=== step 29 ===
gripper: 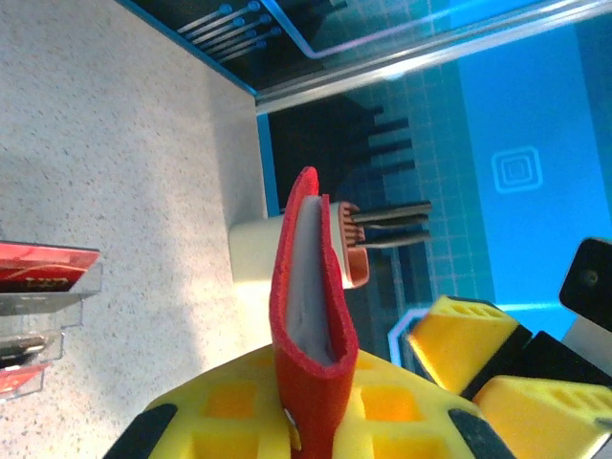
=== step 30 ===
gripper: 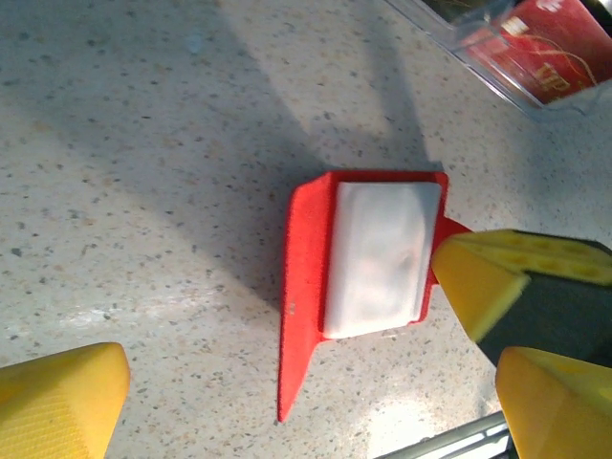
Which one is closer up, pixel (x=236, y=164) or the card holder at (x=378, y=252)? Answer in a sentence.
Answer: The closer one is pixel (x=236, y=164).
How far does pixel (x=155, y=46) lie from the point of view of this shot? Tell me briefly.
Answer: Roughly 6.2 inches from the viewpoint.
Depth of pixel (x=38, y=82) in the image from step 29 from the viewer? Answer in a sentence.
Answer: That's 14.3 inches.
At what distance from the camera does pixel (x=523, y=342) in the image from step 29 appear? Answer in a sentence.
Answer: Its depth is about 8.0 inches.
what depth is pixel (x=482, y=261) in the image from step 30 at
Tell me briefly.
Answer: Roughly 5.7 inches from the viewpoint.
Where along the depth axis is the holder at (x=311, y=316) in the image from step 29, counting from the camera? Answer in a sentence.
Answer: It's roughly 2.9 inches from the lens.
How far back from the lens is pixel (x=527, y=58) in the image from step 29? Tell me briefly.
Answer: Somewhere near 26.1 inches.
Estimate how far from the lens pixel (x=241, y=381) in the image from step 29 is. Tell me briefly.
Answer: 2.8 inches or so.
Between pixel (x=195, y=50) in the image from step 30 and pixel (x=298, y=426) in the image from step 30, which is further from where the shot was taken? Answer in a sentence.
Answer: Pixel (x=298, y=426) in the image from step 30 is the farther one.
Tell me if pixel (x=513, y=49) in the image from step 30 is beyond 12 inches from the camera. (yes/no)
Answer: no
